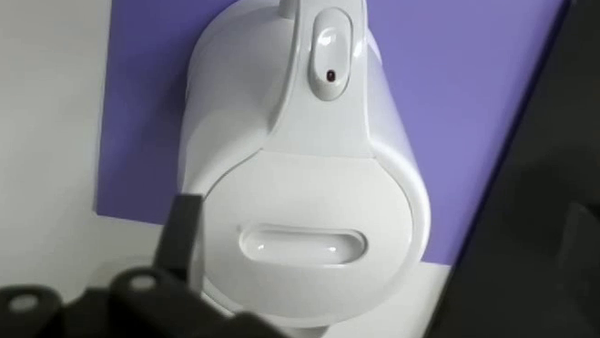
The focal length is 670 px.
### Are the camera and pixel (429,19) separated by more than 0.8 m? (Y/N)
N.

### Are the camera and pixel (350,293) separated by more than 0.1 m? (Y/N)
Y.

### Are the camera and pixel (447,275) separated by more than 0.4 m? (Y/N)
Y.

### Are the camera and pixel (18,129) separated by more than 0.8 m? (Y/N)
N.

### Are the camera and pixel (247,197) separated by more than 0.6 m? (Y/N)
N.

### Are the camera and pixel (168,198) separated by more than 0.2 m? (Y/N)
Y.

